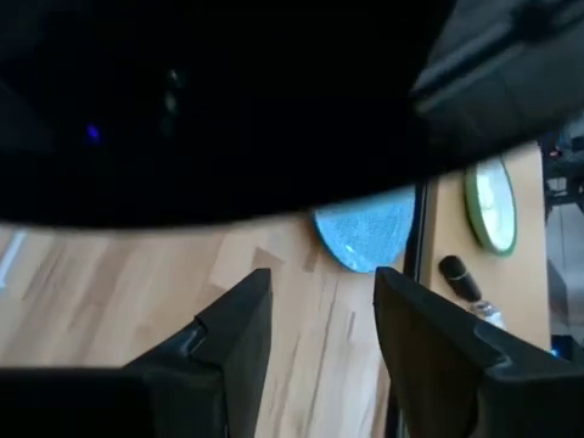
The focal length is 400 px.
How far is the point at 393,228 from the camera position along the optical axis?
517 mm

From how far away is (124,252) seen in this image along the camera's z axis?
29.1 cm

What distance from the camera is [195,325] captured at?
0.227ft

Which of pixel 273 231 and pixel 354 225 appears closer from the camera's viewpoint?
pixel 273 231

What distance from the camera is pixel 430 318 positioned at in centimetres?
7.9

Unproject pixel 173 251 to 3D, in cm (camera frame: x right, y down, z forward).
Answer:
(-9.6, 2.6, 31.8)

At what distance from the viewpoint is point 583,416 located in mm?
42

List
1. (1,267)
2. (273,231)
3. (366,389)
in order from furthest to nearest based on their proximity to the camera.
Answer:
(366,389) > (273,231) > (1,267)

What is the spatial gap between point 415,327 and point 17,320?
25.2 centimetres

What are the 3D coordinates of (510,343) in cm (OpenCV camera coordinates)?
(3.4, 1.9, 6.1)

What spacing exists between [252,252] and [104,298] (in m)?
0.138

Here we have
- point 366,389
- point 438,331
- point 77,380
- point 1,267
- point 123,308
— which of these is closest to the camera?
point 77,380

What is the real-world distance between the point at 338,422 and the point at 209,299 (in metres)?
0.206

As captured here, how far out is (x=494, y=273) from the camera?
0.767m

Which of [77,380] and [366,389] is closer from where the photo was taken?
[77,380]

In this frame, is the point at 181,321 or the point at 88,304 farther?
the point at 181,321

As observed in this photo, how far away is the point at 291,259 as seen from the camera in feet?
1.326

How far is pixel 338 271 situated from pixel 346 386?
12.5 cm

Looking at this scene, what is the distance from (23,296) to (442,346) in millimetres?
261

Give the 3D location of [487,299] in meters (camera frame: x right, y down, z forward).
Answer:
(0.357, 0.148, 0.721)

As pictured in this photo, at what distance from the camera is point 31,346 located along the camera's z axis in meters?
0.242

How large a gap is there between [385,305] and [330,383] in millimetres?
346

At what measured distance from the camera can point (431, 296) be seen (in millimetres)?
80
